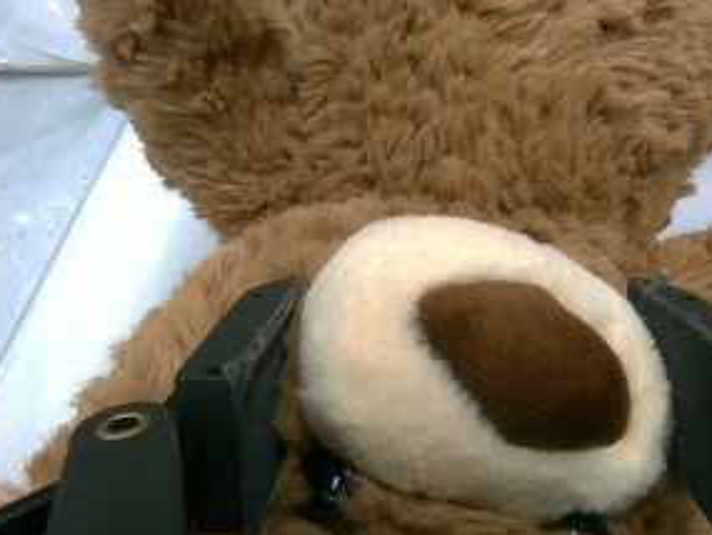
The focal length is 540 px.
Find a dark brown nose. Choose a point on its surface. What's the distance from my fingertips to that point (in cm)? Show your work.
Where the fingertips would meet: pixel (463, 316), depth ≈ 11.4 cm
Dark brown nose: pixel (525, 361), depth ≈ 7.8 cm
Forward = object depth - fingertip depth = 7.8 - 11.4 = -3.6 cm
Right of the fingertips ≈ 0.6 cm
Down from the fingertips ≈ 0.4 cm
Total distance = √(forward² + right² + down²) = √((-3.6)² + 0.6² + 0.4²) = 3.7 cm
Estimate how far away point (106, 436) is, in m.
0.063
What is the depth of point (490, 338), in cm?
8.0
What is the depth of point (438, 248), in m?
0.092
